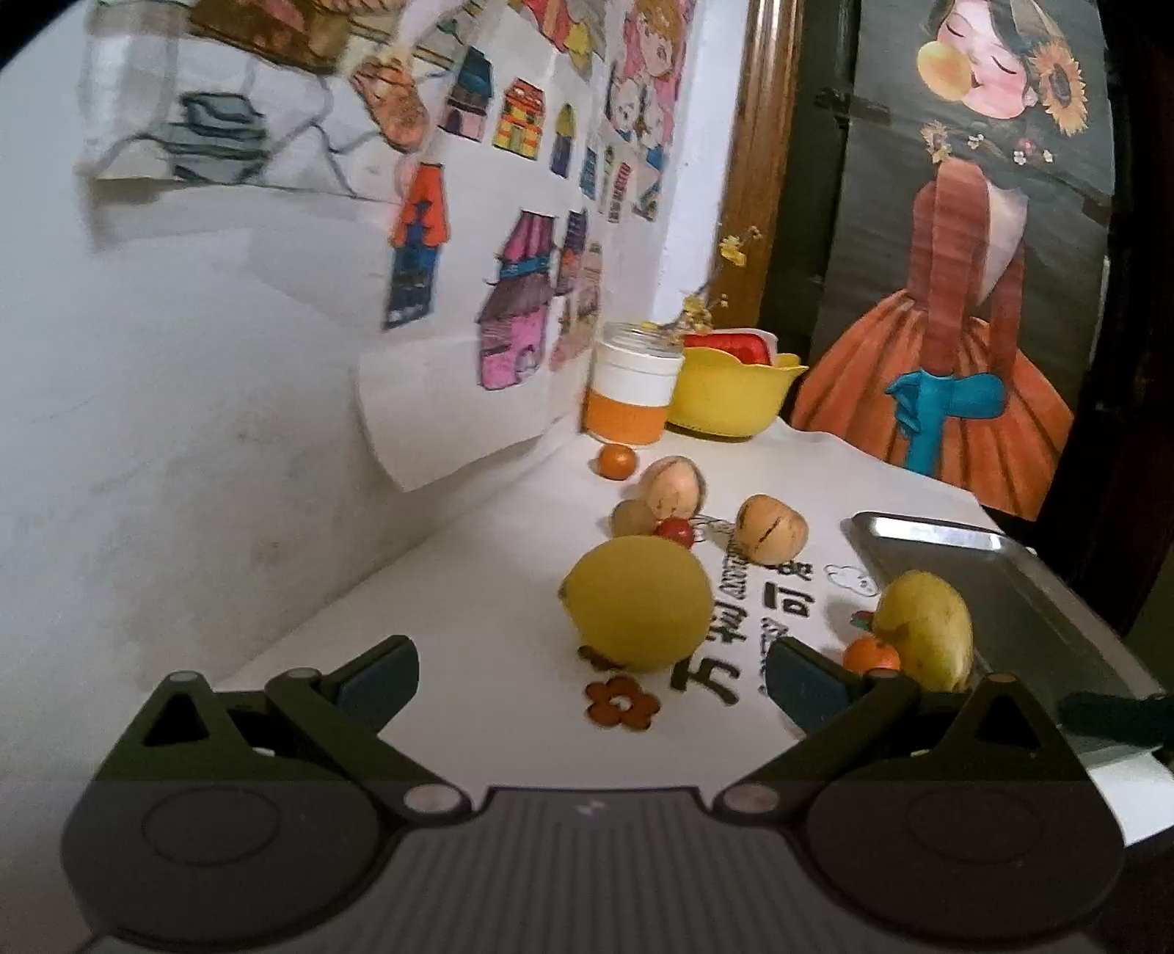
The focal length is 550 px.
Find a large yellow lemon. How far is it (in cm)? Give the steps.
Location: (637, 597)
Edges: (608, 541), (675, 662)
Apparent size = √((675 - 608)² + (662 - 541)²) = 138 px
True size ≈ 5.8 cm
Distance = focal length × true size / apparent size = 550 × 5.8 / 138 = 23.1 cm
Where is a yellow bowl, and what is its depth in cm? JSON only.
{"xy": [723, 395], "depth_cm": 54.5}
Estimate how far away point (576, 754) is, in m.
0.181
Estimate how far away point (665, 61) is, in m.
0.441
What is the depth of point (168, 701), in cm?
6.7
